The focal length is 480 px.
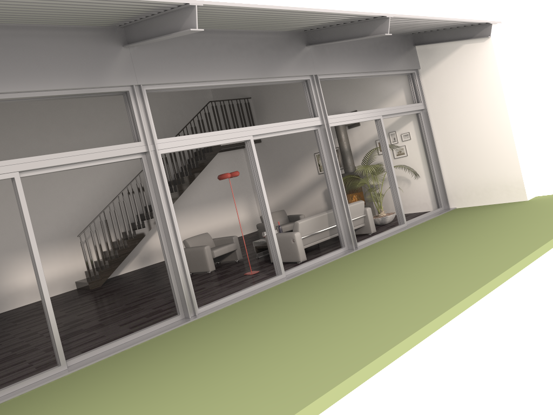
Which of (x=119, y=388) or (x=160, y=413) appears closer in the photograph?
(x=160, y=413)

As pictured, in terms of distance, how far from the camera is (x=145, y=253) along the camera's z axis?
42.4 ft

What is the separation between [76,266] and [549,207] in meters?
10.3

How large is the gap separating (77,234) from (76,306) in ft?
10.4

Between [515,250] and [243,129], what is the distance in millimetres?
3966

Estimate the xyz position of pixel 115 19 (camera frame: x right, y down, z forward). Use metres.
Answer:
(-1.85, -1.95, 5.52)

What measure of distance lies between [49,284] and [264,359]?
29.4 feet

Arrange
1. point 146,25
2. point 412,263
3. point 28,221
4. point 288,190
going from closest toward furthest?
point 28,221, point 146,25, point 412,263, point 288,190

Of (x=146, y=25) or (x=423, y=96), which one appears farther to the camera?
(x=423, y=96)

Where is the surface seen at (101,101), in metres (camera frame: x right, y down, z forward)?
(-5.02, -2.52, 13.76)

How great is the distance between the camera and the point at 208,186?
47.4ft

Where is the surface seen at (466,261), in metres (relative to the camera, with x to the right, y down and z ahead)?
(2.30, 0.88, 5.78)

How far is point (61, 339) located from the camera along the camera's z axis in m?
6.73

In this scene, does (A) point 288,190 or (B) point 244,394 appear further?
(A) point 288,190

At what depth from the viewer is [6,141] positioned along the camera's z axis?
39.6 feet

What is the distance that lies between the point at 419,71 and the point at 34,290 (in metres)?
10.0

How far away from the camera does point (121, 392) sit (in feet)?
13.8

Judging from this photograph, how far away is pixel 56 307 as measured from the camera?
9.59 metres

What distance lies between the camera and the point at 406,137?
10.8 m

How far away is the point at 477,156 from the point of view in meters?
9.65

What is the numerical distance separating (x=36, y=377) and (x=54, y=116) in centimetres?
947

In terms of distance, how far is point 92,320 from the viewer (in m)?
7.56

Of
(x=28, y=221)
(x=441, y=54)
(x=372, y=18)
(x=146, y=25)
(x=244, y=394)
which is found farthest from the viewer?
(x=441, y=54)
